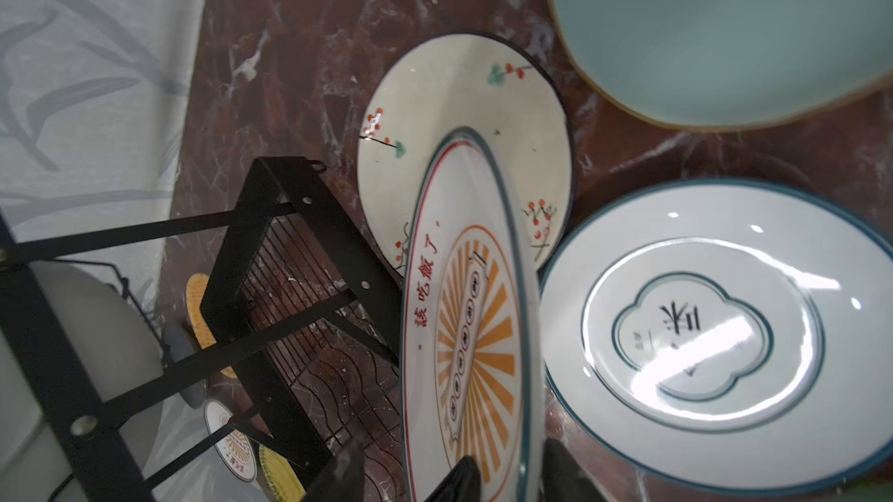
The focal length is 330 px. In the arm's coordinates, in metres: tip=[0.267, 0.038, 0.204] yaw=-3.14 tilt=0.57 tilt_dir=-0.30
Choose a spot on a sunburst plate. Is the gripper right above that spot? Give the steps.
Sunburst plate: pixel (474, 334)
Where the gripper would land: (581, 270)
Offset right in the picture ≈ -0.018 m
Offset up in the picture ≈ 0.008 m (measured in the arm's xy plane; from this camera angle, the point appears below the landing spot)
Picture right, in the arm's axes = (cos(yaw), sin(yaw)) = (cos(-3.14), sin(-3.14)) = (-1.000, -0.002)
Picture up, in the arm's axes = (-sin(yaw), cos(yaw)) = (0.002, -1.000)
Move = offset right · picture right + offset up · picture up = -0.018 · (-1.000, -0.002) + 0.008 · (0.002, -1.000) = (0.018, -0.008) m
New position = tip + move = (0.267, 0.038) + (0.018, -0.008) = (0.285, 0.030) m
Distance to move = √(0.018² + (-0.008)²) = 0.01970 m
Lined up (within 0.02 m)? 0.01970 < 0.02, so yes
